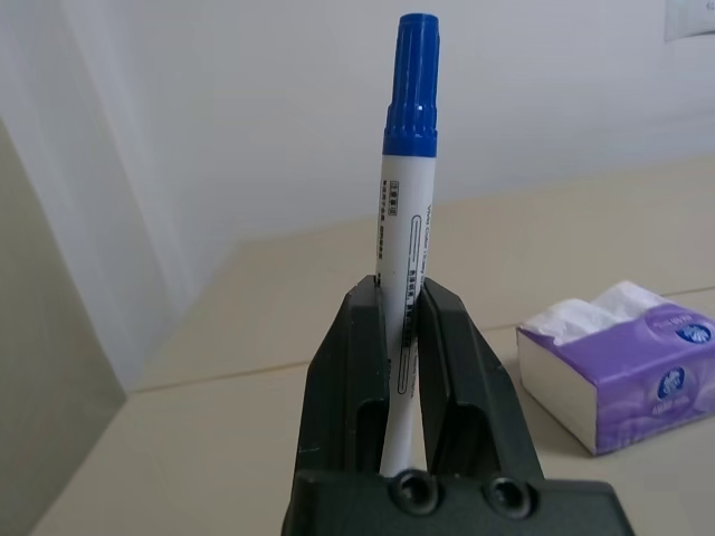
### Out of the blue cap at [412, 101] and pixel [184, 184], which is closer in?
the blue cap at [412, 101]

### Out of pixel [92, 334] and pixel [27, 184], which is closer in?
pixel [27, 184]

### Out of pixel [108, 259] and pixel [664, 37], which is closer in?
pixel [664, 37]

